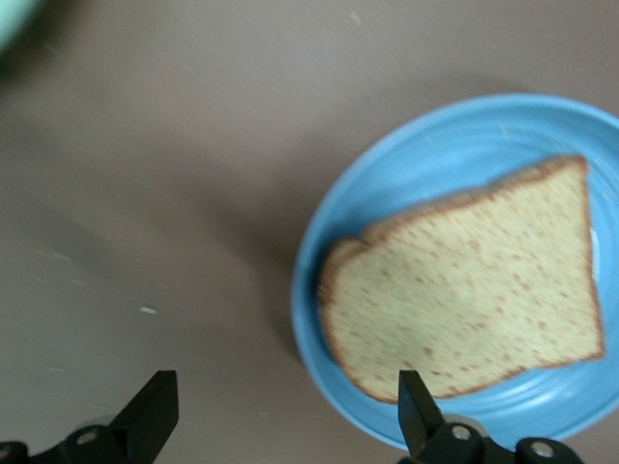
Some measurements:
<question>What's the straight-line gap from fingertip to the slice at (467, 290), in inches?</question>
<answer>~3.9 inches</answer>
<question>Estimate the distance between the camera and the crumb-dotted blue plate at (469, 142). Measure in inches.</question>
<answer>~7.1 inches</answer>
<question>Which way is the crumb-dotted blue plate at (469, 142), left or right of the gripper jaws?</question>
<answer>right</answer>
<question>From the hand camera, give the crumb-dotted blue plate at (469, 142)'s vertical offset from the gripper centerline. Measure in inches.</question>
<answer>up by 4.2 inches</answer>
